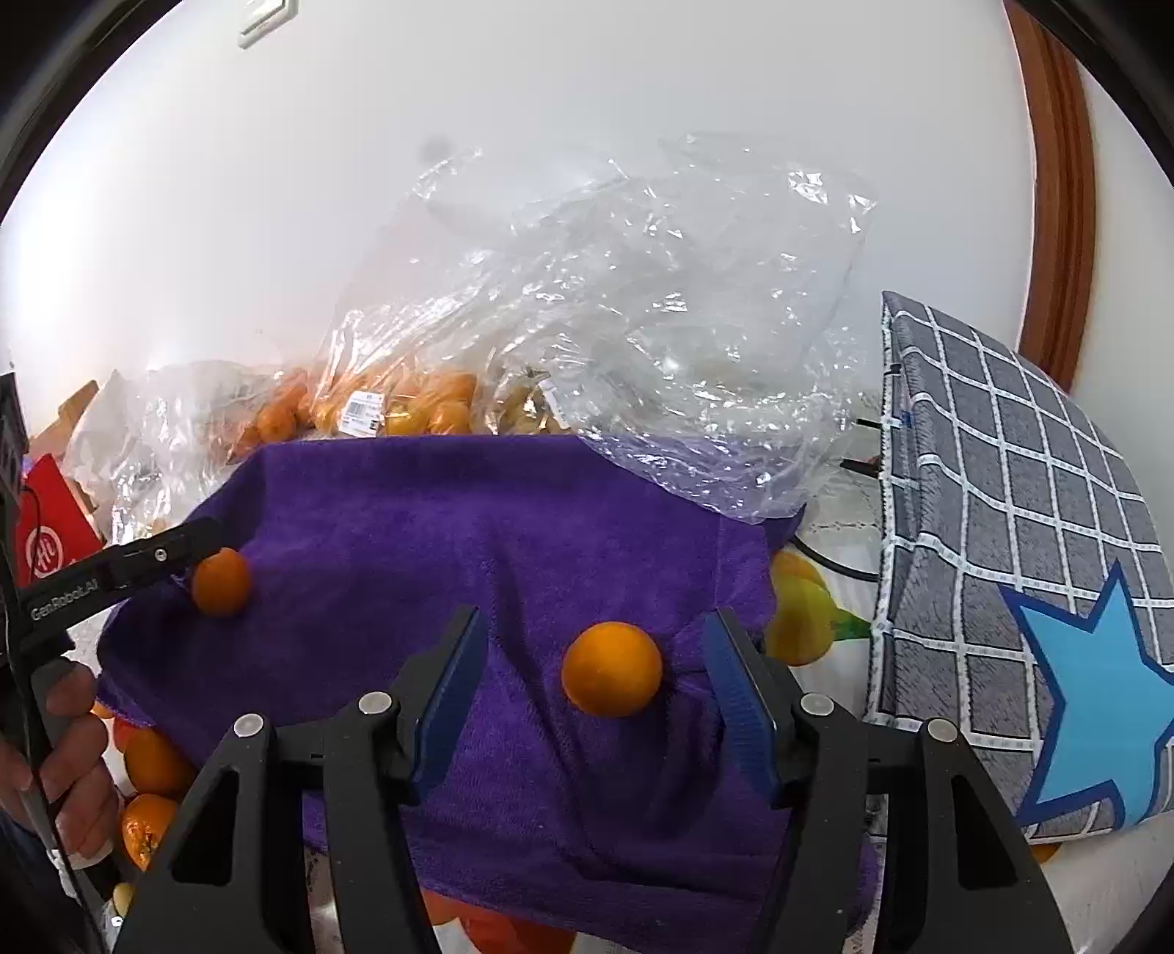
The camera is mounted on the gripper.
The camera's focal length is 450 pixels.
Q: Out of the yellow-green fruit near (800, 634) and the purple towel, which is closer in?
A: The purple towel
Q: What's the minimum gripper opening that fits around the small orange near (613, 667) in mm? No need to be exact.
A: Approx. 34 mm
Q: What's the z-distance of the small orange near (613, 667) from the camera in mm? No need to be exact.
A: Approx. 139 mm
